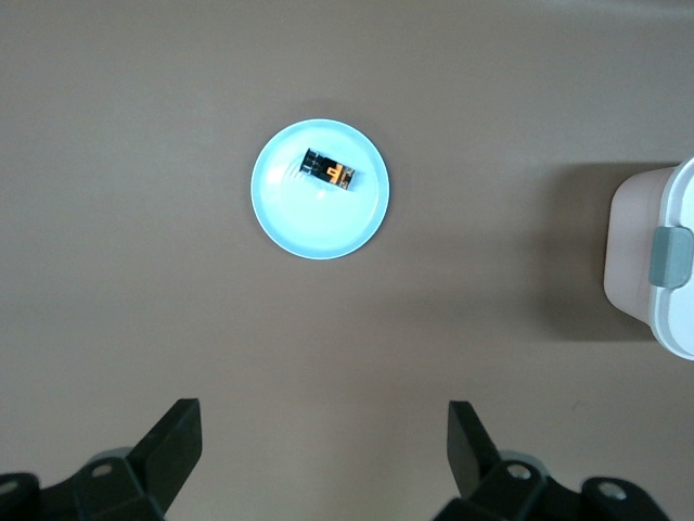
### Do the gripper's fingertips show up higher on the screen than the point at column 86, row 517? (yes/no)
Yes.

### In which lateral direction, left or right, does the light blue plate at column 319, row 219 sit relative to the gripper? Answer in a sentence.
Relative to my fingers, the light blue plate at column 319, row 219 is on my left.

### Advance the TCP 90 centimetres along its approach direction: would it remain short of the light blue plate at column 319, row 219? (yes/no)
no

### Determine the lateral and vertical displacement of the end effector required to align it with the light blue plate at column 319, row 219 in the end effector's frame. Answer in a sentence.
The in-plane displacement from the gripper axis to the light blue plate at column 319, row 219 amounts to 3.4 centimetres to the left and 8.8 centimetres up.

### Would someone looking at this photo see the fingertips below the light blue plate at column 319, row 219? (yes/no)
Yes.

